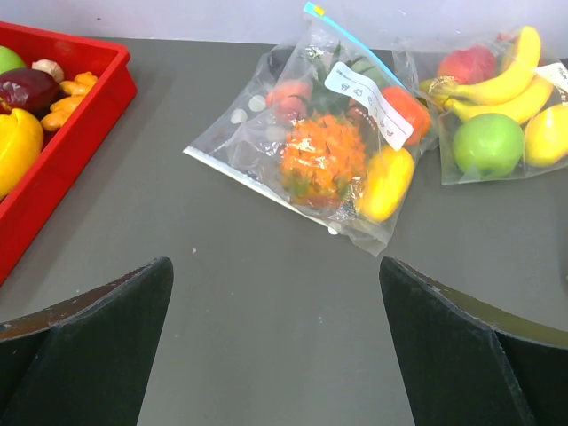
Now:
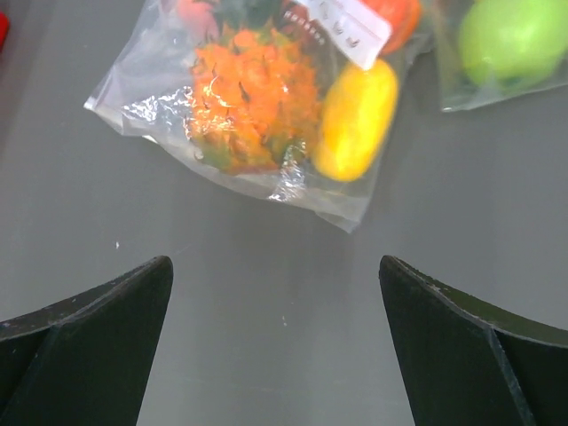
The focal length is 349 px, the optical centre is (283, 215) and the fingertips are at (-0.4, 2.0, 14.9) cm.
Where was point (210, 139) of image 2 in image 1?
[298, 174]
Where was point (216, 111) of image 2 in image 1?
[307, 157]
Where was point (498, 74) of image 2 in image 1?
[478, 164]
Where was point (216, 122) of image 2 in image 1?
[306, 164]
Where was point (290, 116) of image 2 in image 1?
[351, 168]
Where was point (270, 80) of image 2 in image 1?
[342, 144]
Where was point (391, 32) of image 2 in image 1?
[413, 131]
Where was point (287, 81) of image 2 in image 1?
[352, 147]
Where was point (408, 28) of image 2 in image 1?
[423, 132]
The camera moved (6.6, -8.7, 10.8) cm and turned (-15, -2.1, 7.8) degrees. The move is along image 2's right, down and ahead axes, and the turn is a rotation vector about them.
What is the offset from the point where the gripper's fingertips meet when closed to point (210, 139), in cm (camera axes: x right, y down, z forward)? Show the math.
Same point in image 1: (298, 174)
Lens distortion: small
Without the rotation = (298, 174) rotated by (15, 2.1, -7.8) degrees = (300, 73)
Parallax in x = 300 − 210 = 90 px
Pixels from centre = 300 − 283 = 17 px
Depth = (focal length × move right − pixels from centre × move ahead) ÷ parallax = (349 × 6.6 − 17 × 10.8) ÷ 90 = (2303.4 − 183.6) ÷ 90 = 2119.8 ÷ 90 = 23.6 cm
Right of the camera = (x − centre x) × depth ÷ focal length = (210 − 283) × 23.6 ÷ 349 = -4.9 cm
Down from the camera = (y − centre y) × depth ÷ focal length = (139 − 215) × 23.6 ÷ 349 = -5.1 cm
From the fingertips = (right, down, depth) − fingertips = (-4.9, -5.1, 23.6) − (-0.4, 2.0, 14.9) = (-4.5, -7.1, 8.7) cm
Between the fingers? no
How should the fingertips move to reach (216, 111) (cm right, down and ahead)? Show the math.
Same point in image 1: (307, 157)
Lens distortion: small
Without the rotation = (307, 157) rotated by (15, 2.1, -7.8) degrees = (307, 52)
Parallax in x = 307 − 216 = 91 px
Pixels from centre = 307 − 283 = 24 px
Depth = (focal length × move right − pixels from centre × move ahead) ÷ parallax = (349 × 6.6 − 24 × 10.8) ÷ 91 = (2303.4 − 259.2) ÷ 91 = 2044.2 ÷ 91 = 22.5 cm
Right of the camera = (x − centre x) × depth ÷ focal length = (216 − 283) × 22.5 ÷ 349 = -4.3 cm
Down from the camera = (y − centre y) × depth ÷ focal length = (111 − 215) × 22.5 ÷ 349 = -6.7 cm
From the fingertips = (right, down, depth) − fingertips = (-4.3, -6.7, 22.5) − (-0.4, 2.0, 14.9) = (-3.9, -8.7, 7.6) cm
Between the fingers? no
